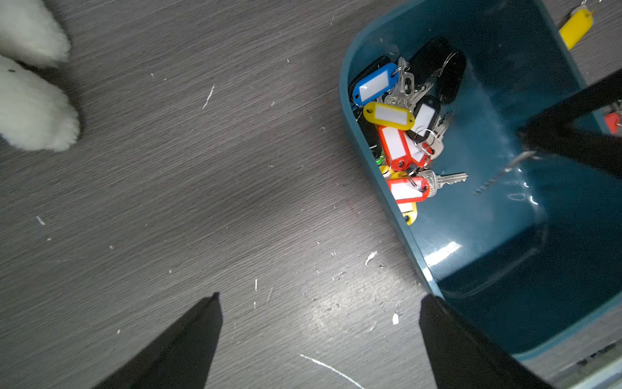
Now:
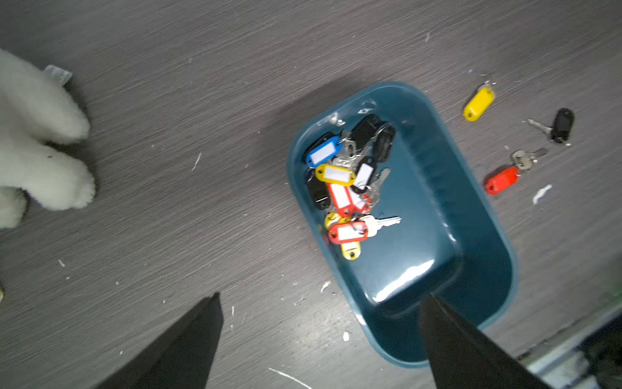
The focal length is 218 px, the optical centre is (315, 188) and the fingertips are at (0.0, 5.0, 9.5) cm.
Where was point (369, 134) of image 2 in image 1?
[432, 65]
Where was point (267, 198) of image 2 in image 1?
[299, 146]
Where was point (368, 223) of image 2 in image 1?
[428, 180]
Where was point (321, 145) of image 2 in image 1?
[373, 73]
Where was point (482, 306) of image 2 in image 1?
[586, 288]
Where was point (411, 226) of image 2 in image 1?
[481, 185]
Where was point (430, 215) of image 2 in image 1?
[506, 171]
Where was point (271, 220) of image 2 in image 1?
[304, 173]
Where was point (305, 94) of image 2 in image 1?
[348, 13]
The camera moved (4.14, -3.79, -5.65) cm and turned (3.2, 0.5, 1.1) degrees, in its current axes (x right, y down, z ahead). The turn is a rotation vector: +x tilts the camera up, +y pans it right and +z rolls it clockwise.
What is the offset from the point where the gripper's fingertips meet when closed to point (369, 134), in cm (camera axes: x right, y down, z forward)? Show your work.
In image 1: (432, 65)
Lens distortion: small
Without the rotation = (432, 65) rotated by (-3.2, -0.5, -1.1) degrees = (424, 79)
Shift in x = 424 − 369 = 55 px
Pixels from centre = 424 − 315 = 109 px
Depth = (focal length × move right − pixels from centre × move ahead) ÷ shift = (218 × 4.14 − 109 × (-5.65)) ÷ 55 = (902.52 − (-615.85)) ÷ 55 = 1518.37 ÷ 55 = 27.6 cm
Right of the camera ≈ 6.8 cm
Down from the camera ≈ -6.4 cm
From the fingertips = (right, down, depth) − fingertips = (6.8, -6.4, 27.6) − (0.0, 5.0, 9.5) = (6.8, -11.4, 18.1) cm
If I closed now, would that point be between the fingertips? no
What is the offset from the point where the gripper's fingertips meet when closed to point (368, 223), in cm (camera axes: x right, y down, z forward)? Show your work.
In image 1: (428, 180)
Lens distortion: small
Without the rotation = (428, 180) rotated by (-3.2, -0.5, -1.1) degrees = (425, 190)
Shift in x = 425 − 368 = 57 px
Pixels from centre = 425 − 315 = 110 px
Depth = (focal length × move right − pixels from centre × move ahead) ÷ shift = (218 × 4.14 − 110 × (-5.65)) ÷ 57 = (902.52 − (-621.5)) ÷ 57 = 1524.02 ÷ 57 = 26.7 cm
Right of the camera ≈ 6.5 cm
Down from the camera ≈ 4.1 cm
From the fingertips = (right, down, depth) − fingertips = (6.5, 4.1, 26.7) − (0.0, 5.0, 9.5) = (6.5, -0.9, 17.2) cm
If I closed now, would that point be between the fingertips? no
